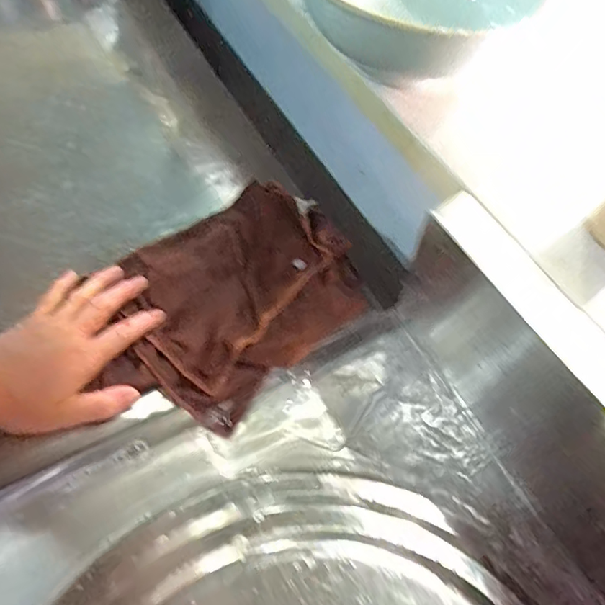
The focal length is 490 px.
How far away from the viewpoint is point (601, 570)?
35.9 centimetres

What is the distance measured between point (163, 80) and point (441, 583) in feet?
3.71

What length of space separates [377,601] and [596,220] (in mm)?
294

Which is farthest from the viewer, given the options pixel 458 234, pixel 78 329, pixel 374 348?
pixel 374 348

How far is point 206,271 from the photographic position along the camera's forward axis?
463 mm

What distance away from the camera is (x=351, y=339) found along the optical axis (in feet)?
1.52

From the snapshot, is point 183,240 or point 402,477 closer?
point 402,477

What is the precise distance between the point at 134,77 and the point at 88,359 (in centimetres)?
90.1

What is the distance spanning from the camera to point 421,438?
43.5 cm

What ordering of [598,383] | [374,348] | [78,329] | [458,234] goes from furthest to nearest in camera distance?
[374,348] > [78,329] > [458,234] > [598,383]

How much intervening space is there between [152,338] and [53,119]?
86.4 centimetres

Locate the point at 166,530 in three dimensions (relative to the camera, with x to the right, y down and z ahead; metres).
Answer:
(-0.094, 0.157, 0.337)

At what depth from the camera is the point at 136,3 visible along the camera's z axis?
90.2cm

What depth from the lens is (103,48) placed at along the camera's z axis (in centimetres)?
96.4

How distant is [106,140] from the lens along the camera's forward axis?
1.22 m

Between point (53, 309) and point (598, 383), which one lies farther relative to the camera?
point (53, 309)

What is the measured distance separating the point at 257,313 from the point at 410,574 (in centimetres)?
23.5

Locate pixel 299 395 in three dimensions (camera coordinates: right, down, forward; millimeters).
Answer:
(-3, 83, 434)

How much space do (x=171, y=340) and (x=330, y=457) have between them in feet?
0.56

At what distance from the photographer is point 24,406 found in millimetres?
355

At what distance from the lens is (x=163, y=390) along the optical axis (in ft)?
1.33

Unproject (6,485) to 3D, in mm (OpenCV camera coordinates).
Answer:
(-221, 136, 366)

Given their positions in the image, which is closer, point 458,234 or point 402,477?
point 458,234
